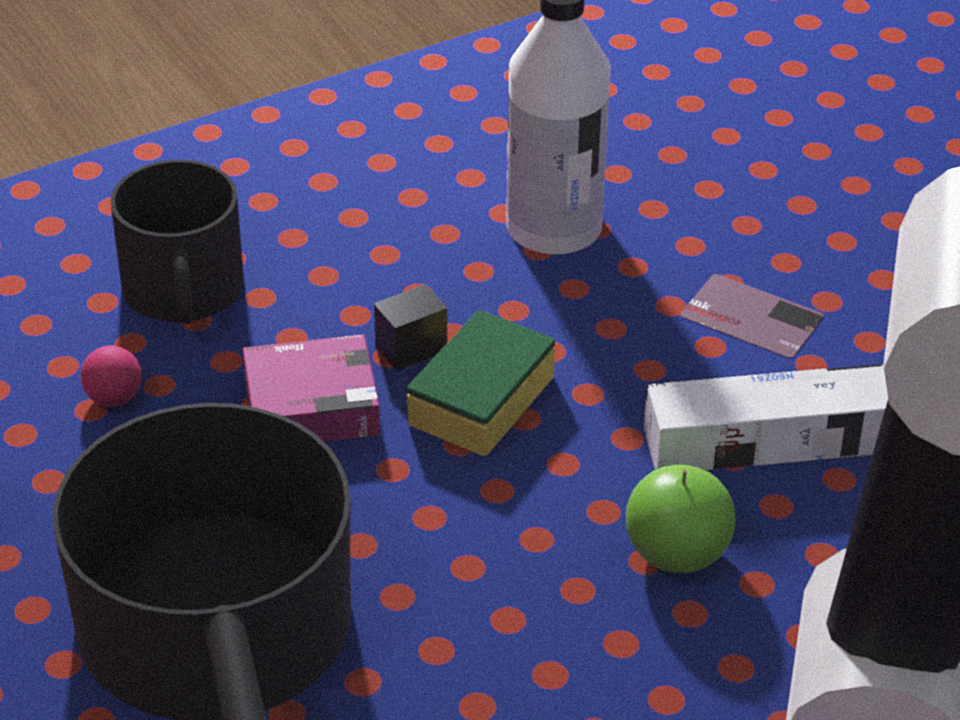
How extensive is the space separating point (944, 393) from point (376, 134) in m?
0.829

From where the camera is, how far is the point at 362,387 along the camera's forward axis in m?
1.474

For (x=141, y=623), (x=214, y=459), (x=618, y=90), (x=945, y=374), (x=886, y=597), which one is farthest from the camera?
(x=618, y=90)

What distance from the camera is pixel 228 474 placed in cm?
139.6

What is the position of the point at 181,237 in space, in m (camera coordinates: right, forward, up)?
(-0.200, 1.514, 0.082)

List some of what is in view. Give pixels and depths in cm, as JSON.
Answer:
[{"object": "block", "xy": [410, 326], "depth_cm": 150.9}]

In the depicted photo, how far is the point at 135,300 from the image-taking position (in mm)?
1564

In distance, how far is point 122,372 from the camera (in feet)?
4.837

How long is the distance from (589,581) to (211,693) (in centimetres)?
24.7

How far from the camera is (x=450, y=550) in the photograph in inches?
55.24

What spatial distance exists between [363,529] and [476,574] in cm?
8.0

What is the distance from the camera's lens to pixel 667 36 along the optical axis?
6.008 feet

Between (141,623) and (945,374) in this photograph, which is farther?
(141,623)

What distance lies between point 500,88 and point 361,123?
117mm

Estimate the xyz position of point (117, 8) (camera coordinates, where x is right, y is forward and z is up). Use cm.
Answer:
(-57.0, 356.1, 55.3)

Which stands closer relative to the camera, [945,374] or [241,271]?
[945,374]

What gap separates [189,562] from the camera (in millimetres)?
1388

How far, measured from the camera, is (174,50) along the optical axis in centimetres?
347.4
